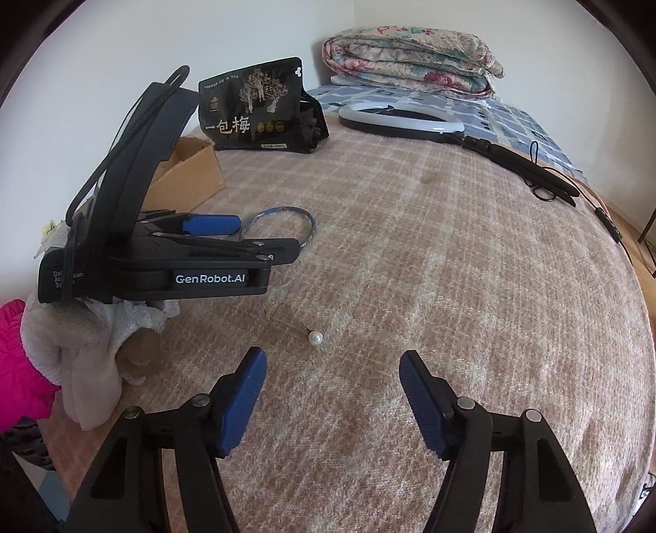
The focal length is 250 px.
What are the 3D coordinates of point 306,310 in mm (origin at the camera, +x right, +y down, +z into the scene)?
(-16, 17, 168)

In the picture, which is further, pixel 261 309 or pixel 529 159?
pixel 529 159

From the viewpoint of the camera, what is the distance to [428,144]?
0.329 meters

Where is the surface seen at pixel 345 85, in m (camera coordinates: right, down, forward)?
(0.067, -0.877, 0.852)

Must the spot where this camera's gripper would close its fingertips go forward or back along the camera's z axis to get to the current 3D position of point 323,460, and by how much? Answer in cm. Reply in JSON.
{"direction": "back", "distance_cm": 1.9}

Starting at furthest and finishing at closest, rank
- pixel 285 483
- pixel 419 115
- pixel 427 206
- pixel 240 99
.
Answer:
pixel 419 115, pixel 240 99, pixel 427 206, pixel 285 483

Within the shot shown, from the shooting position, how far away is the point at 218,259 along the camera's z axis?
4.28 inches

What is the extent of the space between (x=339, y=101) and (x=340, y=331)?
2.348 ft

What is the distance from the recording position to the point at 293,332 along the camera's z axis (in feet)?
0.520

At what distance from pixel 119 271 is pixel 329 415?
12.6cm

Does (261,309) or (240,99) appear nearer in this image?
(261,309)

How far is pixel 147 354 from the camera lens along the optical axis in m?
0.123

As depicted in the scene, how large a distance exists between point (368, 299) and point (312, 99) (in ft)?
0.971

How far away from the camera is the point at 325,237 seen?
0.209 m

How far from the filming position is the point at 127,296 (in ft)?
0.277

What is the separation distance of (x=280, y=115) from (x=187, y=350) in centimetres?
31.7

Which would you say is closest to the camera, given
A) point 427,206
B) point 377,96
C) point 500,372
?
point 500,372

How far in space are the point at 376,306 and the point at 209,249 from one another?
0.108 meters

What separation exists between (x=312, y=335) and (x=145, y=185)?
12.3 centimetres

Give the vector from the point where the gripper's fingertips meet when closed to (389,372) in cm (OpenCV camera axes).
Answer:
(3.3, 1.4, 0.8)

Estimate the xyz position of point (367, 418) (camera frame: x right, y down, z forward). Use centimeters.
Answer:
(2.0, 7.2, 12.2)

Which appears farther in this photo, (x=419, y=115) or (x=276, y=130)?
(x=419, y=115)

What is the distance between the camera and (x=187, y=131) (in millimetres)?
499

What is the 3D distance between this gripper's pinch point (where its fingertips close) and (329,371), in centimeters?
1.8

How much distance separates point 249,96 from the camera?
291mm

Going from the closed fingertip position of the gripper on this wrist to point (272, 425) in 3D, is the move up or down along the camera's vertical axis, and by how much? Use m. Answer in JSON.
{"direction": "down", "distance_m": 0.042}

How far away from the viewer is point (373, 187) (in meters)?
0.252
